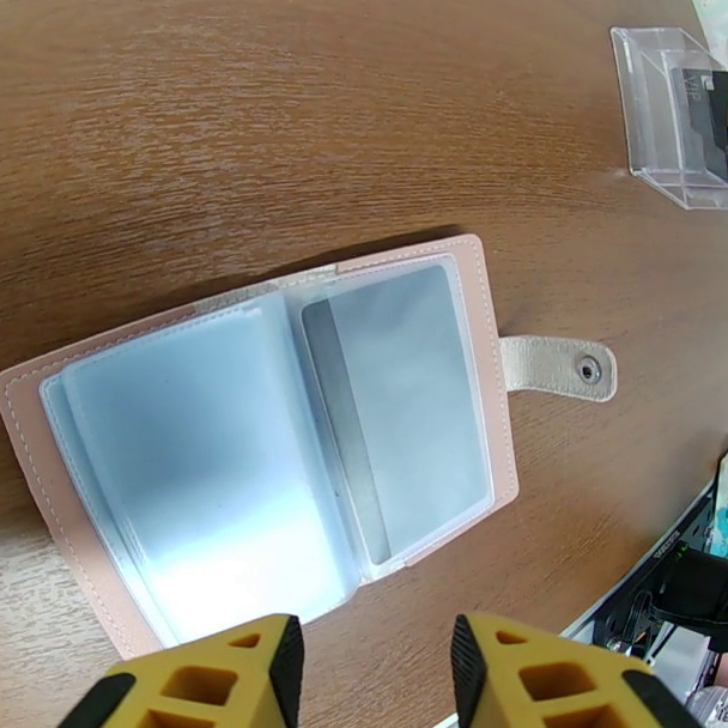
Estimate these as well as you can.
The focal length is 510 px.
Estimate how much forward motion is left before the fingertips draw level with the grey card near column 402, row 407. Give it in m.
About 0.079 m.
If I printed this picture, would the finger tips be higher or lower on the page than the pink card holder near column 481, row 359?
The finger tips are lower in the picture.
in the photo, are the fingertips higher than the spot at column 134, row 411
No.
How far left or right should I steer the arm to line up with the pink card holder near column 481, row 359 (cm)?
About 3.3 cm to the right.
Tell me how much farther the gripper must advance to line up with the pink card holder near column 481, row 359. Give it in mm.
Roughly 101 mm.
